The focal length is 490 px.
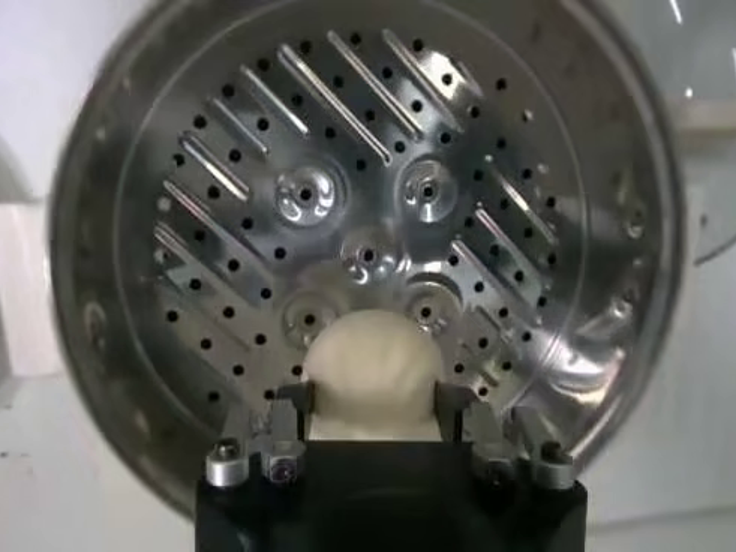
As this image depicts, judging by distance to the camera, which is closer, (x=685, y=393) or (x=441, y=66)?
(x=441, y=66)

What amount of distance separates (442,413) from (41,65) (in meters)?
0.38

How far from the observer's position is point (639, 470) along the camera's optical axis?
551mm

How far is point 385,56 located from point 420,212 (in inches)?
3.47

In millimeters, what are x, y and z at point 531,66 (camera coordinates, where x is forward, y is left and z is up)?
(280, -92, 118)

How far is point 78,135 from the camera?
186 mm

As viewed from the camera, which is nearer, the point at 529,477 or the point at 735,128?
the point at 529,477

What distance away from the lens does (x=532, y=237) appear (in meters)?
0.31

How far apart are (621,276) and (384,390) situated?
157 millimetres

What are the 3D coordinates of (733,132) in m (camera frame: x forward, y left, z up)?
(0.422, -0.308, 0.120)

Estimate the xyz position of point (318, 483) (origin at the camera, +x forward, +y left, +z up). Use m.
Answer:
(0.144, 0.015, -0.061)

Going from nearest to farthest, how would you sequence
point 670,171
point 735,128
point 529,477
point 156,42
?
1. point 529,477
2. point 156,42
3. point 670,171
4. point 735,128

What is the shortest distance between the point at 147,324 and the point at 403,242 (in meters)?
0.15

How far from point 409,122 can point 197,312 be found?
16.0 centimetres

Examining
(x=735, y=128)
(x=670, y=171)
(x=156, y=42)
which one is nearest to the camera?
(x=156, y=42)

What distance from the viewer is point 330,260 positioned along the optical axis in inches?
11.06

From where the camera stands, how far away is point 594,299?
0.30 meters

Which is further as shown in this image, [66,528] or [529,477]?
[66,528]

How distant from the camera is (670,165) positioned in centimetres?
24.2

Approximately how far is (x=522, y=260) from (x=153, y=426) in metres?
0.23

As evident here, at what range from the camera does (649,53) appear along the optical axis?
0.45m

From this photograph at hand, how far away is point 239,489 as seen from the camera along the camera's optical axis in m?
0.14

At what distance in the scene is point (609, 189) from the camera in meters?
0.29
